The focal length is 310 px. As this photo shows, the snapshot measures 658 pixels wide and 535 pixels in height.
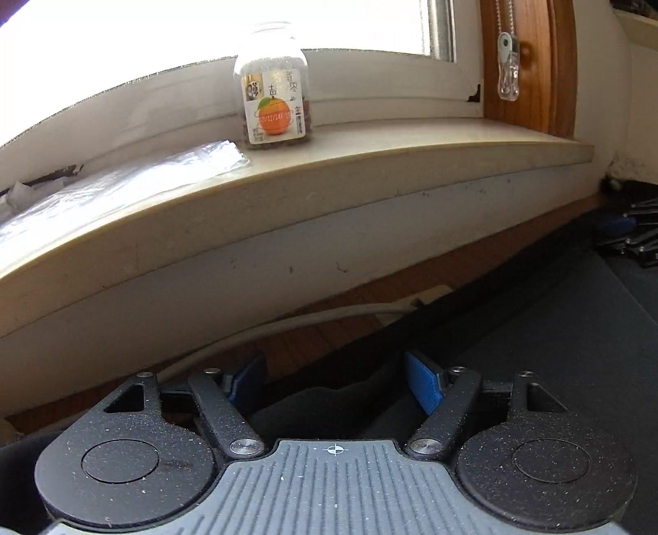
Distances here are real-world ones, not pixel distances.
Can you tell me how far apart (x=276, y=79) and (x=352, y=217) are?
0.104 metres

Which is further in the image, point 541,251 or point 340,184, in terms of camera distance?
point 541,251

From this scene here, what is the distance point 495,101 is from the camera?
0.315 metres

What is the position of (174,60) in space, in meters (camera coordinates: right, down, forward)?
(-0.135, -0.182, 0.183)

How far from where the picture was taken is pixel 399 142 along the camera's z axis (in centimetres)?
16.9

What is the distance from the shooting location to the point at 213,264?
168 mm

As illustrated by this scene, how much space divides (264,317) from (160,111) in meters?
0.176

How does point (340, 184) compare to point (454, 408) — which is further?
point (340, 184)

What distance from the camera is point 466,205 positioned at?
0.853 feet

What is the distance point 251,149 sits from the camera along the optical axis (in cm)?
17.0

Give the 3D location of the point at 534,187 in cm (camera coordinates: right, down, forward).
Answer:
(24.3, -11.1, 30.9)

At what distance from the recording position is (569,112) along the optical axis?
0.863ft

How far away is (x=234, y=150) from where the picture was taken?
0.510ft

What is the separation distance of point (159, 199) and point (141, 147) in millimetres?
125

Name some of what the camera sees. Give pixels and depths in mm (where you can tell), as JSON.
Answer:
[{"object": "cream window sill", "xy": [287, 197]}, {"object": "white cable", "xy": [329, 317]}, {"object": "orange label", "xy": [273, 110], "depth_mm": 160}, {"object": "black garment", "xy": [534, 337]}, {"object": "wooden table", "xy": [329, 345]}, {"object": "clear plastic bag", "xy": [103, 193]}]

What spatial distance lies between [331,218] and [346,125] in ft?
0.329

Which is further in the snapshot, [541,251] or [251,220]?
[541,251]

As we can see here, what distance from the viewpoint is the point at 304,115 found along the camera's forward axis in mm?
172
